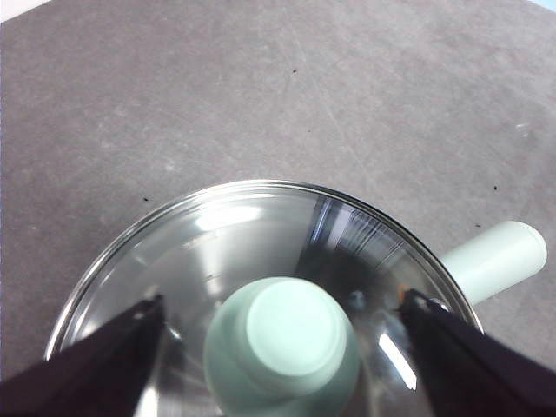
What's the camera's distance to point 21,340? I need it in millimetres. Depth: 267mm.
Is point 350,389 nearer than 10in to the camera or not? Yep
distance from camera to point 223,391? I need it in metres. It's 0.117m away.
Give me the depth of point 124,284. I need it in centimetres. Somewhere near 14.9cm.
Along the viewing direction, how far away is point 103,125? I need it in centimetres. Depth: 37.2cm.
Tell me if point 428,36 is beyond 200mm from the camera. Yep
